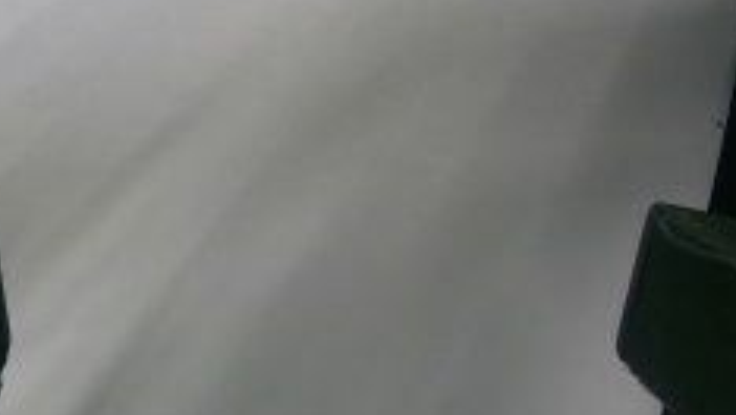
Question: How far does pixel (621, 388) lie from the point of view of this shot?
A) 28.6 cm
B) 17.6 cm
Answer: B

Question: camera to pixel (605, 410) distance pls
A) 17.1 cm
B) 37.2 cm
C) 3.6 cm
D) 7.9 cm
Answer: A

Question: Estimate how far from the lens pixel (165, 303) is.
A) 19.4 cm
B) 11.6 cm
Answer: A

